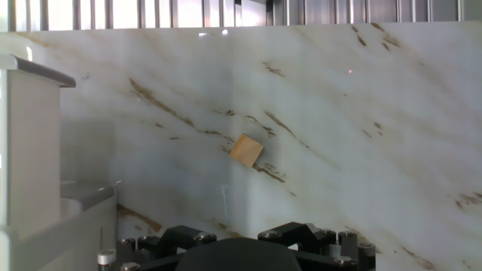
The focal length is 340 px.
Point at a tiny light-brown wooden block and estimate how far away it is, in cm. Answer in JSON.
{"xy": [246, 150], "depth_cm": 39.1}
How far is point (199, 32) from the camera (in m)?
0.418
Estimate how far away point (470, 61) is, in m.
0.424
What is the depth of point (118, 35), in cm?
41.6
